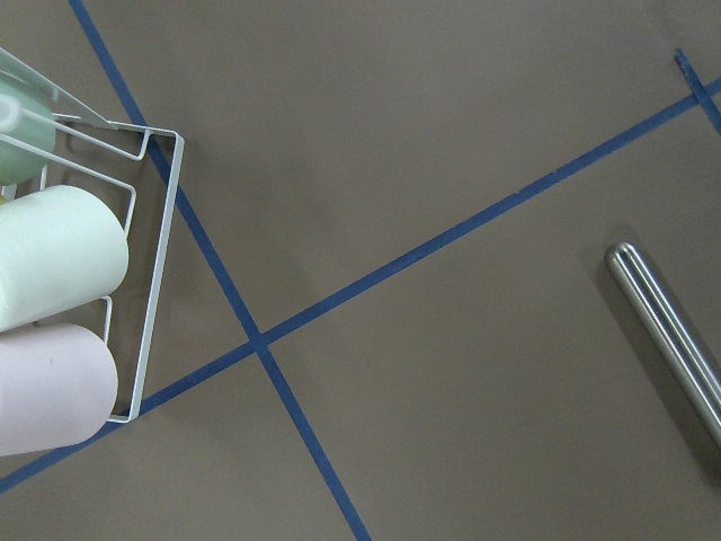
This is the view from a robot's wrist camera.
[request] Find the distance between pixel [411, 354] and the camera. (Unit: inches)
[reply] 15.9
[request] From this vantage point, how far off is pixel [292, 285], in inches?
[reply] 16.1
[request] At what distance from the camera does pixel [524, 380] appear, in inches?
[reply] 15.8
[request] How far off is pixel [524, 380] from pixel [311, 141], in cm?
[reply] 24.8
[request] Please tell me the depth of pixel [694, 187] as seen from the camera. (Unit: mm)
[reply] 406
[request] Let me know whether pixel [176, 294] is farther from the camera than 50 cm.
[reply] Nope.
